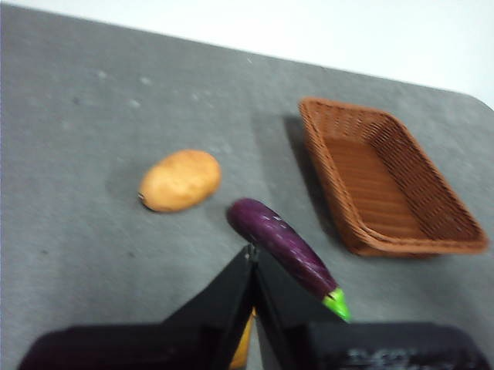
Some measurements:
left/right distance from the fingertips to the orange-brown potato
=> 2.9 inches to the left
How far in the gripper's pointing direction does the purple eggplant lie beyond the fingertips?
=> 8.0 inches
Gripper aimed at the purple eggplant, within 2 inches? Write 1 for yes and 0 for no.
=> 0
